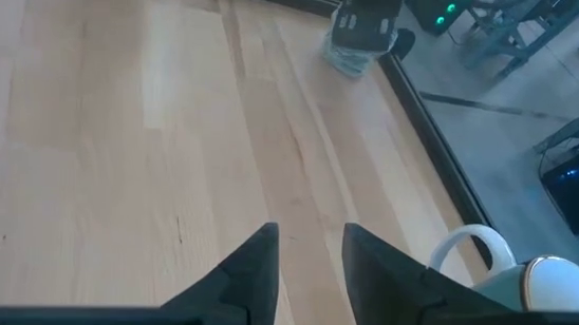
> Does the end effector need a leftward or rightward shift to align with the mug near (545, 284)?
right
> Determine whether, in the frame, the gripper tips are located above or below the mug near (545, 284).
above
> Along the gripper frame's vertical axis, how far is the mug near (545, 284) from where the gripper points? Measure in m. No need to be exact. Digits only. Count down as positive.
0.06
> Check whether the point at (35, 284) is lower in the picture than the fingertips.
yes
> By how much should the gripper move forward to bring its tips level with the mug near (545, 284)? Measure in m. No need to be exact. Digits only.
0.07
